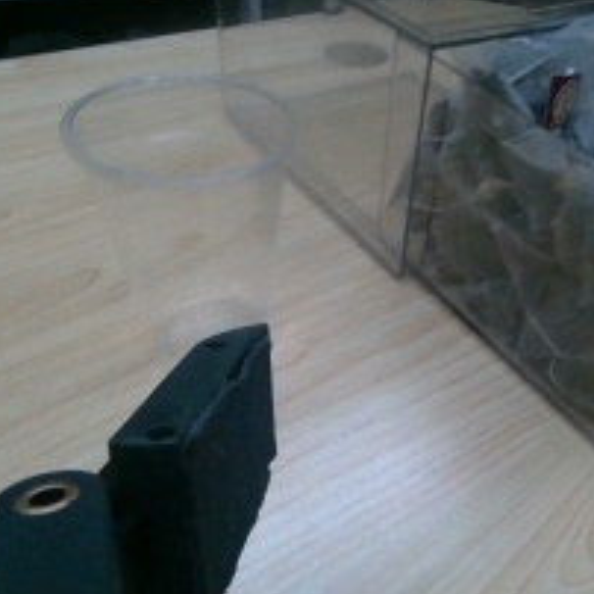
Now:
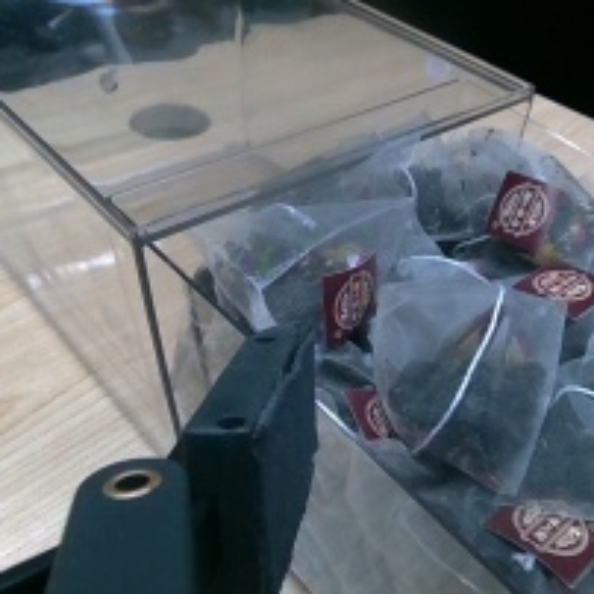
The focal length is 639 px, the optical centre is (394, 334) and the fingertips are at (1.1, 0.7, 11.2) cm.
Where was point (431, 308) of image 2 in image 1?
out of view
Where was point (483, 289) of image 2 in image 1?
out of view
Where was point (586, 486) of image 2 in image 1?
out of view
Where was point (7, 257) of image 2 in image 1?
[250, 128]
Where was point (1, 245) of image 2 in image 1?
[247, 119]
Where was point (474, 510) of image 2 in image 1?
out of view
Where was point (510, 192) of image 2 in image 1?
out of view
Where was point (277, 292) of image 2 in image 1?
[520, 86]
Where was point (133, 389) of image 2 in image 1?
[358, 211]
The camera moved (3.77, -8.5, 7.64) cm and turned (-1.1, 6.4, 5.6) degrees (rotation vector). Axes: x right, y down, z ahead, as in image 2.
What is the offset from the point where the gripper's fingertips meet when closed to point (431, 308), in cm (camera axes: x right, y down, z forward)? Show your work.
Match in image 1: out of view, so can't triangulate
Depth: about 15.1 cm
Right of the camera = (x - centre x) * depth / focal length = (431 - 394) * 15.1 / 639 = 0.9 cm
Down from the camera = (y - centre y) * depth / focal length = (308 - 334) * 15.1 / 639 = -0.6 cm
From the fingertips = (right, down, depth) - fingertips = (0.9, -0.6, 15.1) - (1.1, 0.7, 11.2) = (-0.2, -1.3, 3.9) cm
Would closing now pinch that exact spot? no
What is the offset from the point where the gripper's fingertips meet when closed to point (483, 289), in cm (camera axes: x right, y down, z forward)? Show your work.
Match in image 1: out of view, so can't triangulate
Depth: about 15.0 cm
Right of the camera = (x - centre x) * depth / focal length = (483 - 394) * 15.0 / 639 = 2.1 cm
Down from the camera = (y - centre y) * depth / focal length = (289 - 334) * 15.0 / 639 = -1.1 cm
From the fingertips = (right, down, depth) - fingertips = (2.1, -1.1, 15.0) - (1.1, 0.7, 11.2) = (1.0, -1.8, 3.8) cm
Would closing now pinch that exact spot? no
